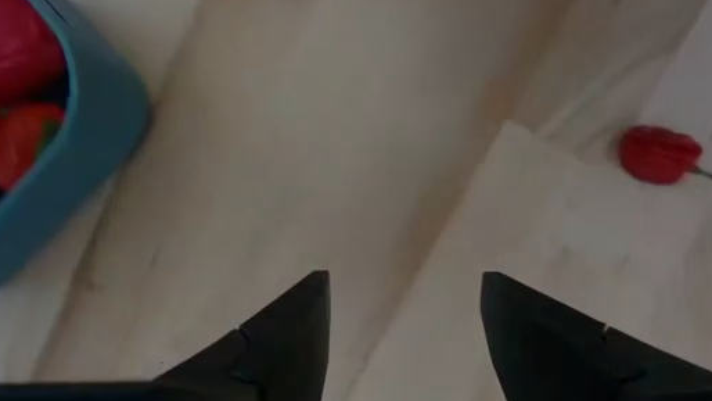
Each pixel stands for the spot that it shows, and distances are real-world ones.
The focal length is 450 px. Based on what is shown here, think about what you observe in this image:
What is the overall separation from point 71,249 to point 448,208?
17.2cm

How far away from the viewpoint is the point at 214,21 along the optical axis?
19.4 centimetres

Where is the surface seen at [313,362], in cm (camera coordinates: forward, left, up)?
(8.5, 0.8, -3.1)

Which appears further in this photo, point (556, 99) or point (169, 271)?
point (169, 271)

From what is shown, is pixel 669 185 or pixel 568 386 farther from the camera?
pixel 669 185

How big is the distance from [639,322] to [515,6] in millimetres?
141

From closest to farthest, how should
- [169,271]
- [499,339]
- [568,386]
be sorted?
[568,386] < [499,339] < [169,271]

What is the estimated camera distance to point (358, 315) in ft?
0.642

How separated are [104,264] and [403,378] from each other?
146 mm

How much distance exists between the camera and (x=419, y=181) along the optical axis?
190 millimetres

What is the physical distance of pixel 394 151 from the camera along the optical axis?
0.623 ft

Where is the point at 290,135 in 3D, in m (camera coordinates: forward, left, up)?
(0.194, 0.028, 0.028)

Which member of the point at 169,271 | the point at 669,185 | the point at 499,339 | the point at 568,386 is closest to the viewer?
the point at 568,386

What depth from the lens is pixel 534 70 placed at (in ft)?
0.598

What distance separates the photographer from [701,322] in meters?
0.181

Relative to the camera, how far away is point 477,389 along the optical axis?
7.58 inches

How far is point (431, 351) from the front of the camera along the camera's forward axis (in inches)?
7.62

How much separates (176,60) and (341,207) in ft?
0.313

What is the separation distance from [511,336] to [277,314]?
0.152 feet

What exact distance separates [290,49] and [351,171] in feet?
0.188

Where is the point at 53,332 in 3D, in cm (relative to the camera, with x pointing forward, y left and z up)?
(21.1, 14.3, -6.2)

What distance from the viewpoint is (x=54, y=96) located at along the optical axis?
0.186m
